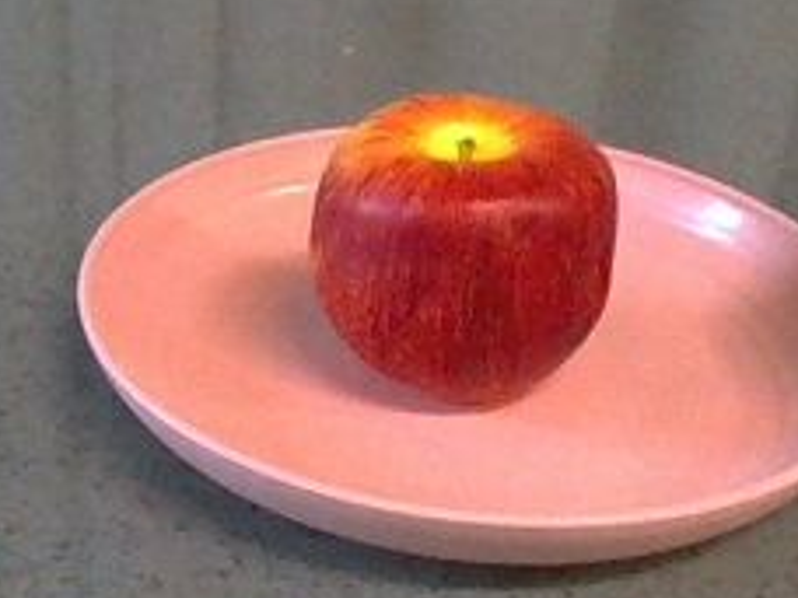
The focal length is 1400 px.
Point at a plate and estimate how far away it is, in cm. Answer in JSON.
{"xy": [187, 358], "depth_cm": 34.9}
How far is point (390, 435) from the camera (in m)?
0.328
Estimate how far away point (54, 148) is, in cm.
48.9
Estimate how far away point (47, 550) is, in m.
0.293
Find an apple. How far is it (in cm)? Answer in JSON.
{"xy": [463, 250], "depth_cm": 30.0}
